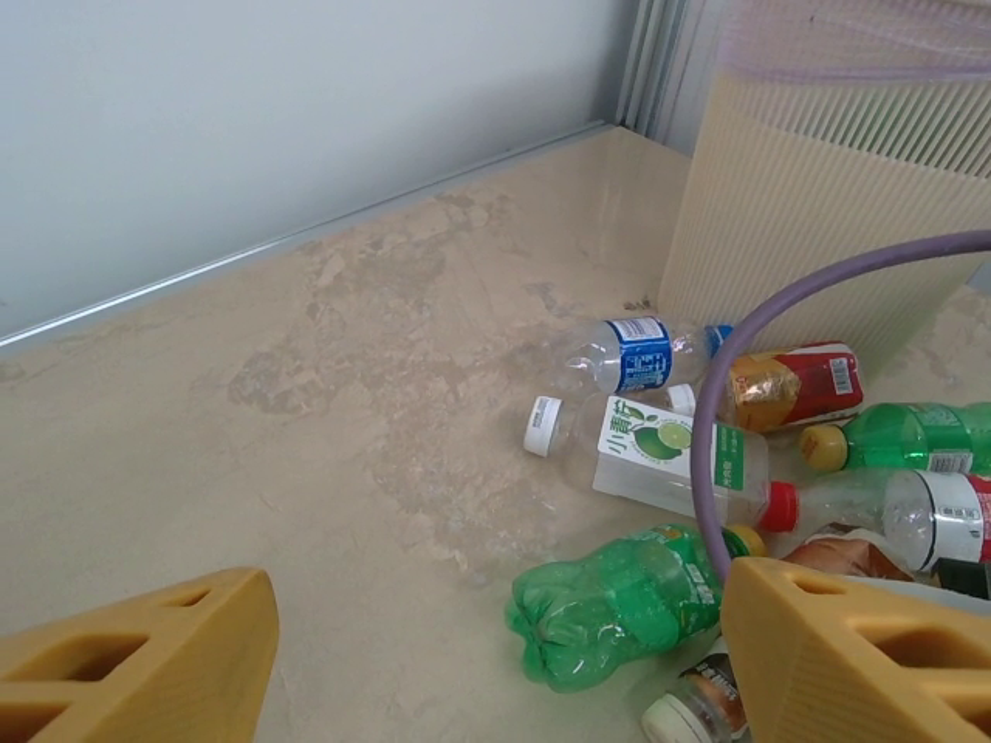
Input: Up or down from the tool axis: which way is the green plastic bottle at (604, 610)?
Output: down
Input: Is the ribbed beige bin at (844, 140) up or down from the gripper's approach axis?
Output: up
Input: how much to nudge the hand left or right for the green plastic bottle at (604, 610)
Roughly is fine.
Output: right: 5 cm
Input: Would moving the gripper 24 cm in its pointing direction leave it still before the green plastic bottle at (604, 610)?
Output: no
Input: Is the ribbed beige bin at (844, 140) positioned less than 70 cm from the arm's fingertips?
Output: yes
